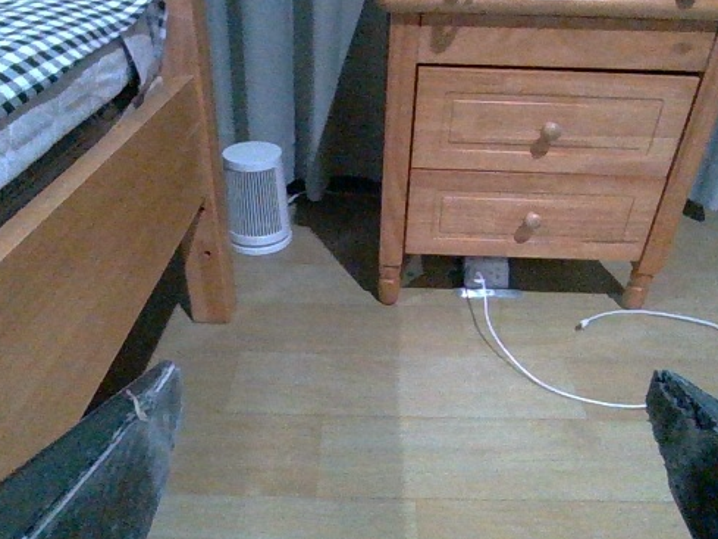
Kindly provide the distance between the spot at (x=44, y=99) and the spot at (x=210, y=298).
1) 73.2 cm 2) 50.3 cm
2
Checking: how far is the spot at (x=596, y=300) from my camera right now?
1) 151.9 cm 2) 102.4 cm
2
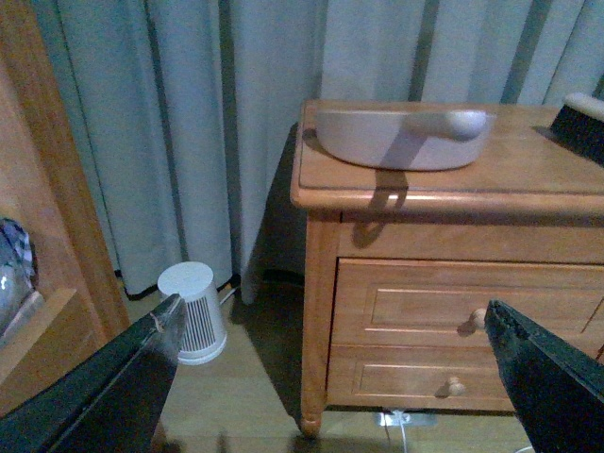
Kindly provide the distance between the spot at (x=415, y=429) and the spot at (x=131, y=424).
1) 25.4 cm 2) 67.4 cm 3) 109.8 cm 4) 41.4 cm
2
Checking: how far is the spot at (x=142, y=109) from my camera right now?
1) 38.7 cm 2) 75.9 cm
2
